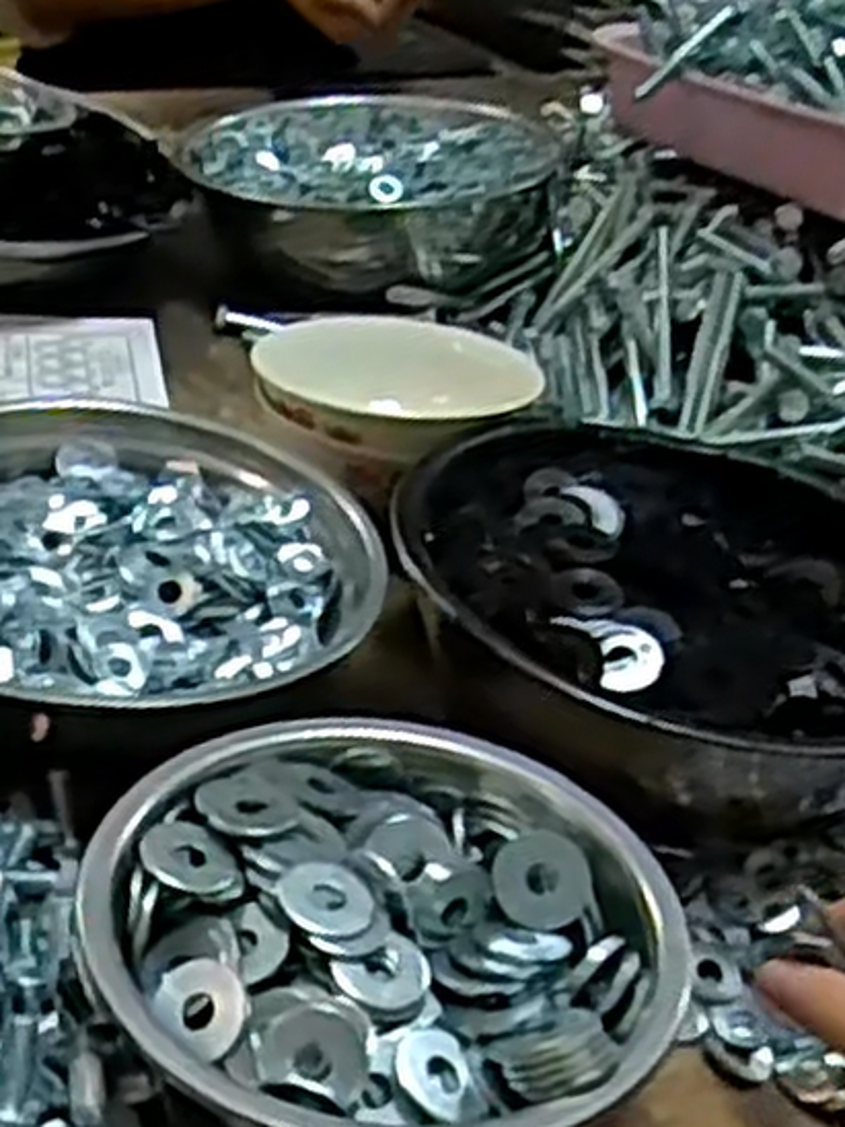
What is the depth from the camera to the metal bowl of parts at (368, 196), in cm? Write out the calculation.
Edges: (178, 164), (561, 164)
True span across the view: about 24.9 cm
Span in the image = 561 - 178 = 383 px
Focal length: about 1550 px
Distance = focal length * true span / span in the image = 1550 * 24.9 / 383 = 100.8 cm
